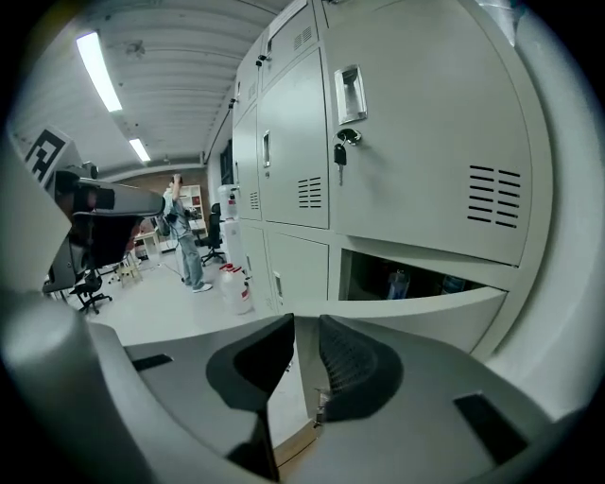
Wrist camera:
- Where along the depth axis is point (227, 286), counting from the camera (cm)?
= 132
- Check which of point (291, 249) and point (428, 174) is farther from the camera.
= point (291, 249)
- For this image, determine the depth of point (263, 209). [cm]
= 47
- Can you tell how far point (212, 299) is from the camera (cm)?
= 167
